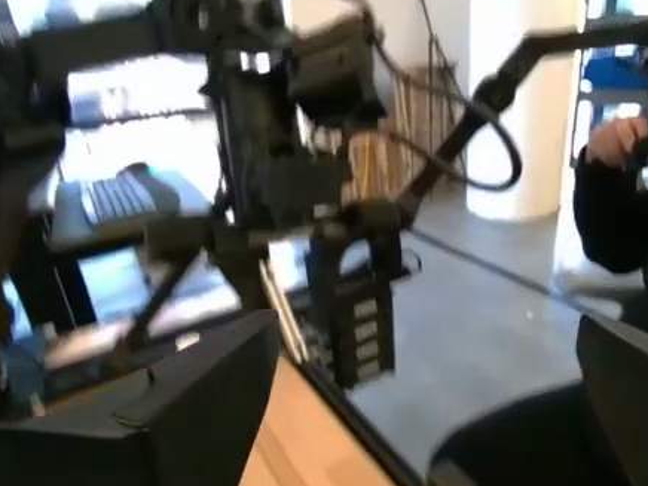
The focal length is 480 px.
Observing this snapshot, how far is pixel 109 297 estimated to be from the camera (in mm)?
2761

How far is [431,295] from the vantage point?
2.65 meters

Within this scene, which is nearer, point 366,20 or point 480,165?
point 366,20

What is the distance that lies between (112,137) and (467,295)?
2.63 metres

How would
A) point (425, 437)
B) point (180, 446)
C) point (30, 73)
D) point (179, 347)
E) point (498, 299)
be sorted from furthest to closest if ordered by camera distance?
point (498, 299) > point (425, 437) > point (179, 347) > point (30, 73) > point (180, 446)

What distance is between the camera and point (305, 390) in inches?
25.00

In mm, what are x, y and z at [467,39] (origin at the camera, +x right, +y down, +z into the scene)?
(1145, -1620, 3720)

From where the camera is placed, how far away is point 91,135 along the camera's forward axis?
348.5cm

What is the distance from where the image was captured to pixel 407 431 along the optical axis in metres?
1.72

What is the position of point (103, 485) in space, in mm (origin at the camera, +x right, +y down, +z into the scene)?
(-23, 26, 54)

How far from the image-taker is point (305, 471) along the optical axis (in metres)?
0.51

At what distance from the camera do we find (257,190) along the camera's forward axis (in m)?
0.36

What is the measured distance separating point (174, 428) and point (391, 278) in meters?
0.82

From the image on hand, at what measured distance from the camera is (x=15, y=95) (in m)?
0.43

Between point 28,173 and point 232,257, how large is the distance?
0.797ft

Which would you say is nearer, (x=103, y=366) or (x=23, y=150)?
(x=23, y=150)

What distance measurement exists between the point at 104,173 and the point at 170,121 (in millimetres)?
2238

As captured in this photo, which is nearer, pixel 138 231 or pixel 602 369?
pixel 602 369

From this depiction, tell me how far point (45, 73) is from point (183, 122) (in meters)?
3.33

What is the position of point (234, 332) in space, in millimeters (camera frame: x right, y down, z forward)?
(-16, 17, 93)

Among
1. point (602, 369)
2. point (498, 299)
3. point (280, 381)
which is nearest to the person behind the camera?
point (602, 369)

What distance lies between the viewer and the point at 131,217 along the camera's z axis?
1125 mm

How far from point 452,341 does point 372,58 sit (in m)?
2.04
